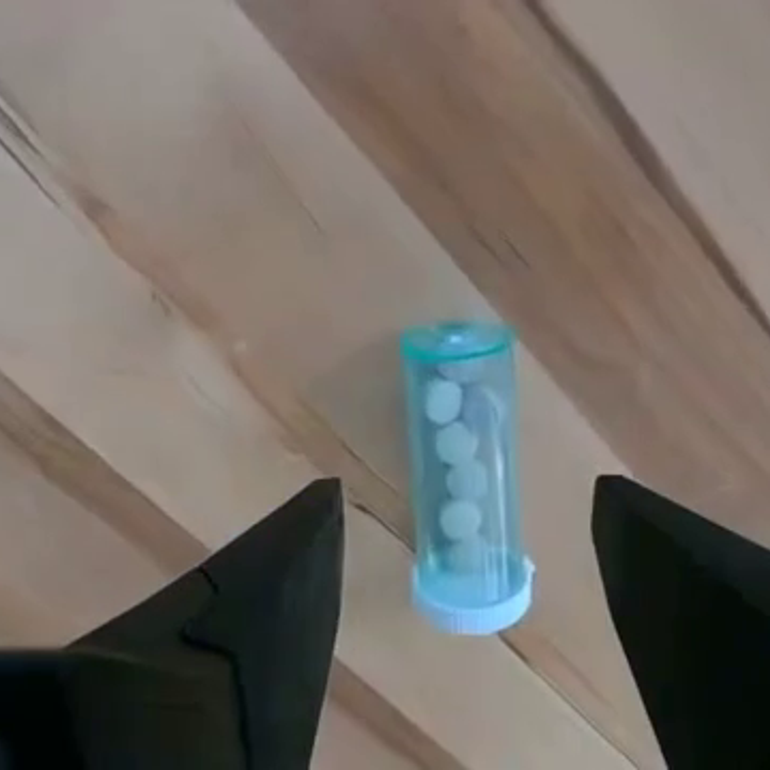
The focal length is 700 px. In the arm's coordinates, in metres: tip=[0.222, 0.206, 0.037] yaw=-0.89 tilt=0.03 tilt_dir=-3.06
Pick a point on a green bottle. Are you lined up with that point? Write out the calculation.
Green bottle: pixel (463, 475)
Spot straight below the gripper: (468, 402)
Offset right in the picture ≈ 0.000 m
Offset up in the picture ≈ -0.018 m
Picture right, in the arm's axes = (cos(yaw), sin(yaw)) = (cos(-0.89), sin(-0.89)) = (0.629, -0.777)
Picture up, in the arm's axes = (-sin(yaw), cos(yaw)) = (0.777, 0.629)
Move = offset right × picture right + offset up × picture up = 0.000 × (0.629, -0.777) + (-0.018) × (0.777, 0.629) = (-0.014, -0.011) m
Target = tip + move = (0.222, 0.206) + (-0.014, -0.011) = (0.208, 0.195) m
Length of the move = √((-0.014)² + (-0.011)²) = 0.018 m
Lined up (within 0.02 m)? 0.018 < 0.02, so yes
